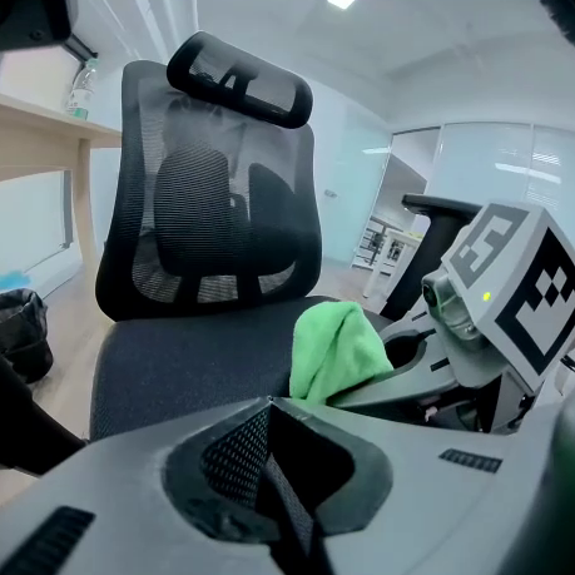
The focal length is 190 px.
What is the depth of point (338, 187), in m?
2.305
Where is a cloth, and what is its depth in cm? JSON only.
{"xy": [338, 351], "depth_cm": 12.5}
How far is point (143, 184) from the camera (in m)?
0.222
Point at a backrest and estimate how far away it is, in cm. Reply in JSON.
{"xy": [216, 228], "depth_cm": 31.3}
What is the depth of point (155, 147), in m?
0.226
